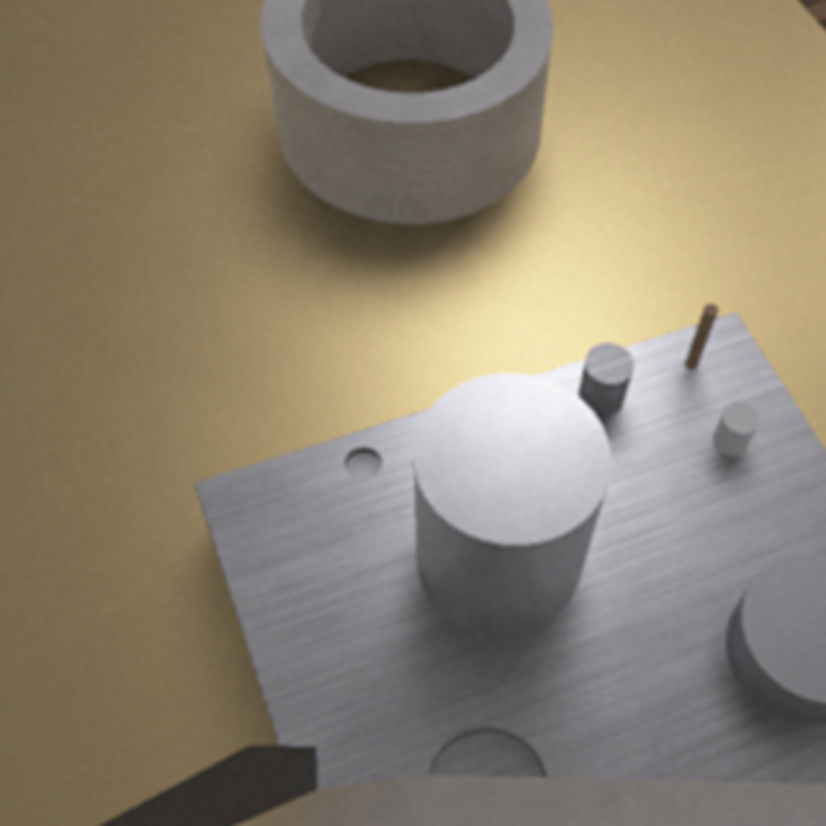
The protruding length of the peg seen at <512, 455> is 5.6 centimeters.
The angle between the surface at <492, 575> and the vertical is 0 degrees.
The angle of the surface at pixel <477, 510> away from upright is 90 degrees.
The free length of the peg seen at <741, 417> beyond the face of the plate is 1.3 centimeters.
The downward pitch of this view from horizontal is 57 degrees.
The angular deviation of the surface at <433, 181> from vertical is 0 degrees.
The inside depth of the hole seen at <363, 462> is 0.3 centimeters.
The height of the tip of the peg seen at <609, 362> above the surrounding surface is 1.8 centimeters.
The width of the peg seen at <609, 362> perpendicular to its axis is 1.5 centimeters.
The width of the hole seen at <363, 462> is 1.1 centimeters.
